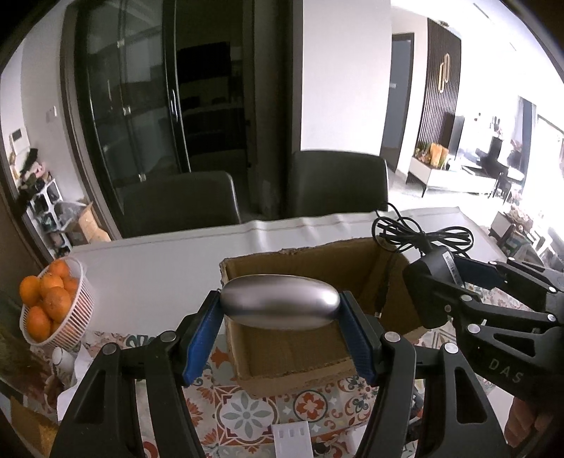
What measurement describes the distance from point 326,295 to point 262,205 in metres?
1.661

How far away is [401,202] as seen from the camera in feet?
6.824

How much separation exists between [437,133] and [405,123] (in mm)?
468

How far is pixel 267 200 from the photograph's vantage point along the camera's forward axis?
169.3cm

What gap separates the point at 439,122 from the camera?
6.216 ft

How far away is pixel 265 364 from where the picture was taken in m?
0.289

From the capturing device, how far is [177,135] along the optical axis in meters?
1.147

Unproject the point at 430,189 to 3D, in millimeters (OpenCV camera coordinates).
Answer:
(1887, -626, 2190)

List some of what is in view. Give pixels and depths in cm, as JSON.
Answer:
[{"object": "open cardboard box", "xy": [299, 352], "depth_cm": 30.5}, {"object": "adapter", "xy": [428, 282], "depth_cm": 11.6}]

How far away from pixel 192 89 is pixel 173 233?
8.385 feet

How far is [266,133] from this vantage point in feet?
4.467

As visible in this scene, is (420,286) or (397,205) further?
(397,205)

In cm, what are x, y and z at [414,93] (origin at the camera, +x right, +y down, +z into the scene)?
(166.0, -180.7, 183.3)

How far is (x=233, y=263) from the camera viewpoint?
258 mm

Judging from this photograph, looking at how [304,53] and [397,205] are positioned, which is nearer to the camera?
[304,53]

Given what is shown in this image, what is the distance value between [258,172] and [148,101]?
3.134ft

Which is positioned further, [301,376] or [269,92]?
[269,92]

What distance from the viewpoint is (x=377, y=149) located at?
1342 millimetres
